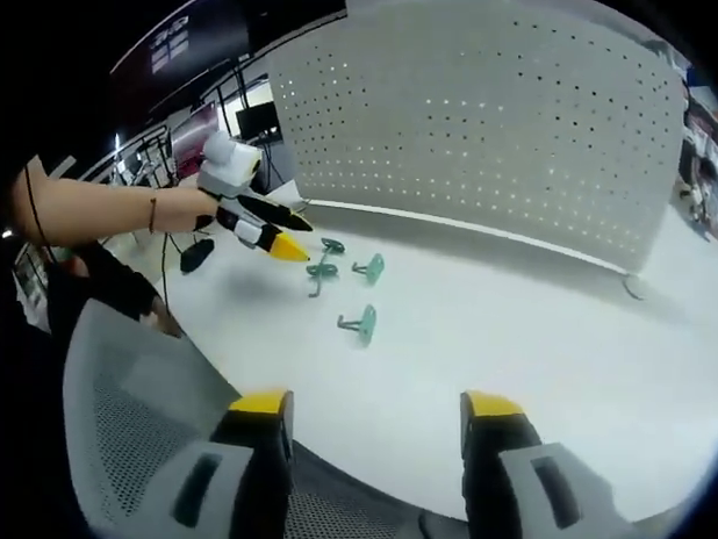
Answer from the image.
Is the spot at column 242, row 435 less than 3 centimetres out from the lens? Write 1 for yes and 0 for no.
0

Is the spot at column 396, row 211 less than 20 centimetres out from the lens? Write 1 for yes and 0 for no.
0

Is the spot at column 189, row 293 less than 17 centimetres out from the lens? Write 1 for yes and 0 for no.
0

Is the spot at column 529, row 196 less than 20 centimetres out from the lens? Write 1 for yes and 0 for no.
0

Is the spot at column 377, row 211 less than 60 centimetres out from the lens? Write 1 for yes and 0 for no.
1

Is the spot at column 426, row 225 less than 28 centimetres out from the lens? Write 1 for yes and 0 for no.
0

